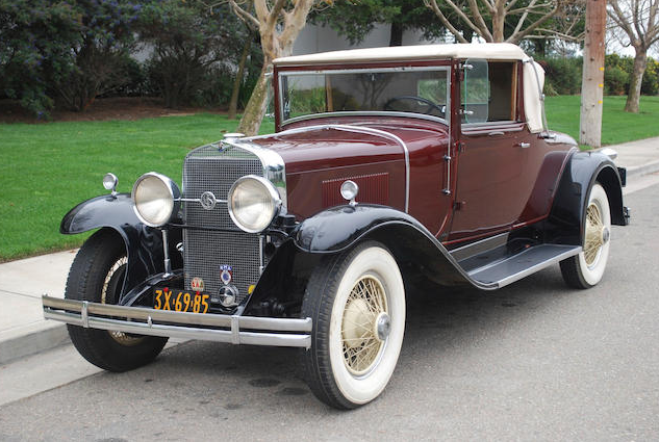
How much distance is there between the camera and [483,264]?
5.27 m

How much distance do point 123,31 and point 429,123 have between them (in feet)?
47.5

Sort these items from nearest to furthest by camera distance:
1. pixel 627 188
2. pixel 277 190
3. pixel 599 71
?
pixel 277 190, pixel 627 188, pixel 599 71

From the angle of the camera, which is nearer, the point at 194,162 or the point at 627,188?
the point at 194,162

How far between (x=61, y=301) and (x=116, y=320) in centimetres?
34

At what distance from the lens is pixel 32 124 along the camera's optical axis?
16.1m

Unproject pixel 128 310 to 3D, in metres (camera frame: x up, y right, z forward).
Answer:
(-0.43, -0.97, 3.68)

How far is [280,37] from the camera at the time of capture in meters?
11.9

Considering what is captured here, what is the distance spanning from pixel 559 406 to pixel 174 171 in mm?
7144

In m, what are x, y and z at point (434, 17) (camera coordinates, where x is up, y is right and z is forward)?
(7.79, 4.02, 29.09)

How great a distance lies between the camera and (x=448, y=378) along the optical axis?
4.13 m

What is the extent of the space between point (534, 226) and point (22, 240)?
4.41 m

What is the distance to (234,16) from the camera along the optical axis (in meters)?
20.5

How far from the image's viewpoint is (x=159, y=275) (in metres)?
4.26

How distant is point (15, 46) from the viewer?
1596 centimetres

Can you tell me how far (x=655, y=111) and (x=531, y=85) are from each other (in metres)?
23.0

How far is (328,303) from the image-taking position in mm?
3533

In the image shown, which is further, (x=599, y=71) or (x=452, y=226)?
(x=599, y=71)

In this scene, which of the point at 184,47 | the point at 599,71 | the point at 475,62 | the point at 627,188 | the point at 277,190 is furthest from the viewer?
the point at 184,47

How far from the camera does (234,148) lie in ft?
13.0

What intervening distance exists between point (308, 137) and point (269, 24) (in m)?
7.49

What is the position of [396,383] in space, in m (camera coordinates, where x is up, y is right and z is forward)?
(-0.87, 0.36, 4.08)

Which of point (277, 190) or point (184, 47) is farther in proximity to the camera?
point (184, 47)
